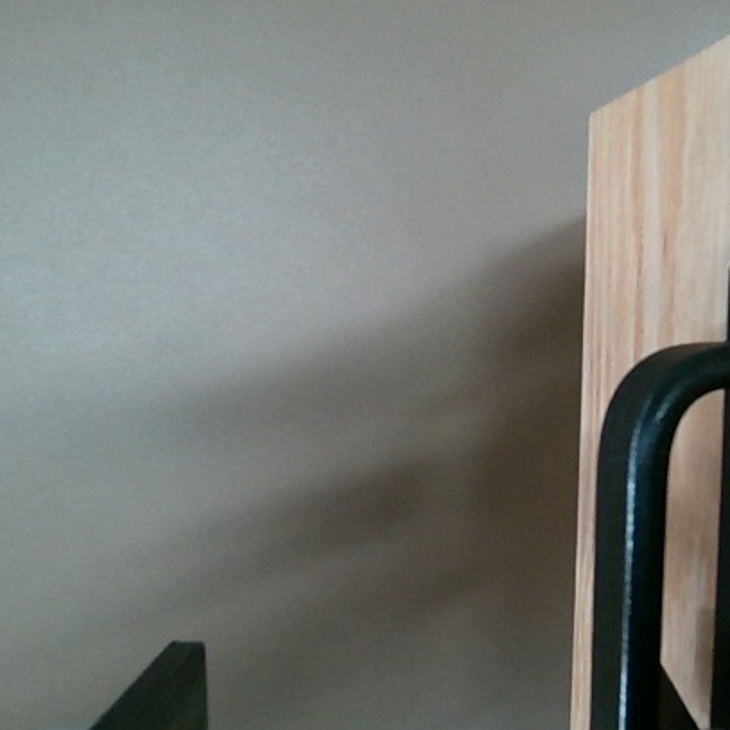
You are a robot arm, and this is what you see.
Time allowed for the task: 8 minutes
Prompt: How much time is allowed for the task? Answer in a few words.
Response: 8 minutes

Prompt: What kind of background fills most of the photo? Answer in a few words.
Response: A plain grey surface with shadows

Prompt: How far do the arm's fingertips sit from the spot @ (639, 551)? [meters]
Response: 0.074

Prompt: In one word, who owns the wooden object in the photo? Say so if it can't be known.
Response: Unknown

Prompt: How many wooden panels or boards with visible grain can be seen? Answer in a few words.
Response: Just one

